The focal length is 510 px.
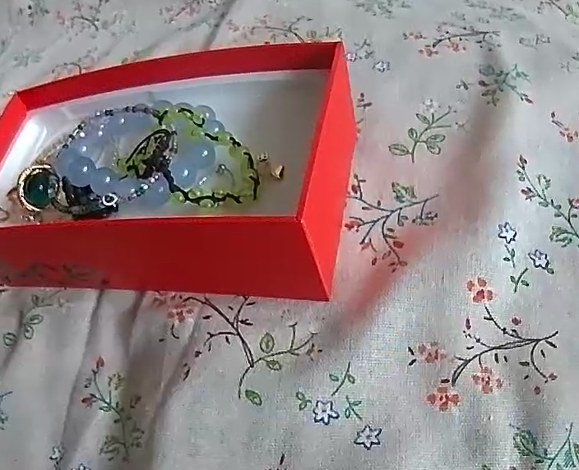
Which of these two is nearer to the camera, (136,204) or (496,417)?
(496,417)

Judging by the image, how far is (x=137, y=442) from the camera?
178mm

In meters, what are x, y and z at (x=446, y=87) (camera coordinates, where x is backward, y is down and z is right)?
(-0.260, -0.084, 0.082)

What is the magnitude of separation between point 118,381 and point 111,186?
0.262ft

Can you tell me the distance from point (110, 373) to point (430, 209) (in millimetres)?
154

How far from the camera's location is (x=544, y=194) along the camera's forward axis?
213 mm

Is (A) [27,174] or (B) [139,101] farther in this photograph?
(B) [139,101]

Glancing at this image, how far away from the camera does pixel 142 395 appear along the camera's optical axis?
7.46 inches

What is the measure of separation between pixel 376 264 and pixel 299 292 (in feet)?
0.11

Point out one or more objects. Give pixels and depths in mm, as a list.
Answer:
- floral bed [507,385]: 170 mm

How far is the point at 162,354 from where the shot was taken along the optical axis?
198 mm

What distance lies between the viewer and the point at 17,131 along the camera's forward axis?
24.4 cm

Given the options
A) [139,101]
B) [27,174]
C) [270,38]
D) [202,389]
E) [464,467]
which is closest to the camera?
[464,467]

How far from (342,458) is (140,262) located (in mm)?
108

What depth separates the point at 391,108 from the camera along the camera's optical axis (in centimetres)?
25.6

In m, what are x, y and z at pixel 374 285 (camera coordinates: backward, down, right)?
(-0.199, 0.020, 0.034)

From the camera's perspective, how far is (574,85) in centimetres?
25.2

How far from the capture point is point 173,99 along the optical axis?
0.741 ft
